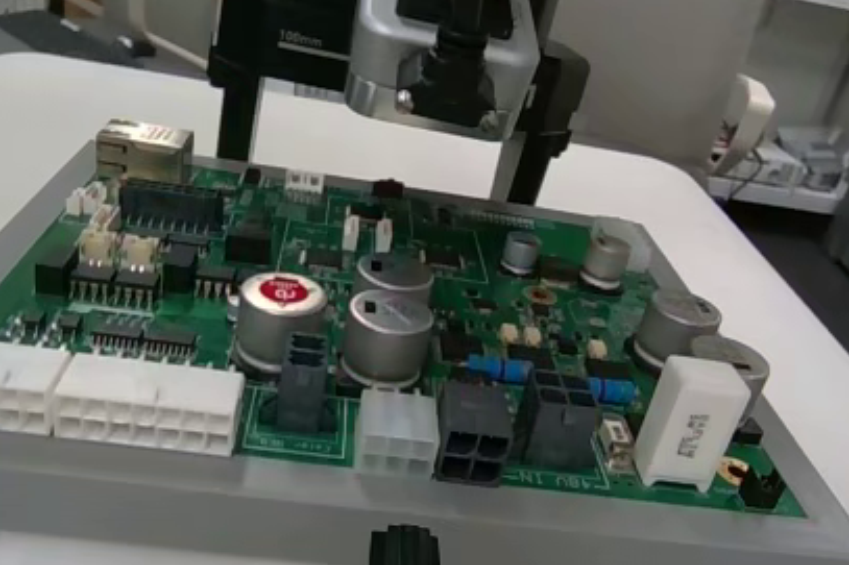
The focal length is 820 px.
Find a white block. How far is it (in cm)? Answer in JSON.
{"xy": [689, 422], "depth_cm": 15.4}
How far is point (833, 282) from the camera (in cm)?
261.6
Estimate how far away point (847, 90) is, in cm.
288.8
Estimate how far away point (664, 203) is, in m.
0.789
